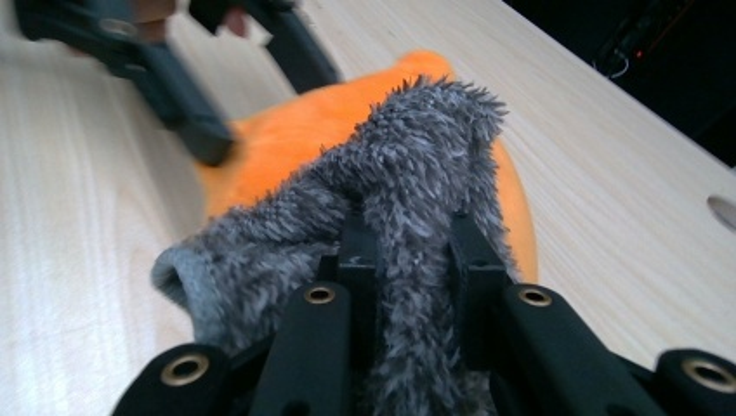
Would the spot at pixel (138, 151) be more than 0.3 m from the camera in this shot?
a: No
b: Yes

a

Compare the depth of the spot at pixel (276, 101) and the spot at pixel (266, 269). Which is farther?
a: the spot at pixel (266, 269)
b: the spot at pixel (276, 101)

b

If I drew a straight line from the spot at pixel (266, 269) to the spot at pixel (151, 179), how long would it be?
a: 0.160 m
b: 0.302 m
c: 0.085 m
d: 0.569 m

a

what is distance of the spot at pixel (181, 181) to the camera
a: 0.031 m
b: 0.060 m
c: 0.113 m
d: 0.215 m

d

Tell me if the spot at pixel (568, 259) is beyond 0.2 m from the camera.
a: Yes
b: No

a

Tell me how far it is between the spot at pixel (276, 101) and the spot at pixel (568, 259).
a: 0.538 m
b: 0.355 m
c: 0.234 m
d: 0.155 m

c

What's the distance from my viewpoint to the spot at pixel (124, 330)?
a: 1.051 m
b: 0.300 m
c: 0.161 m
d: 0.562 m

c

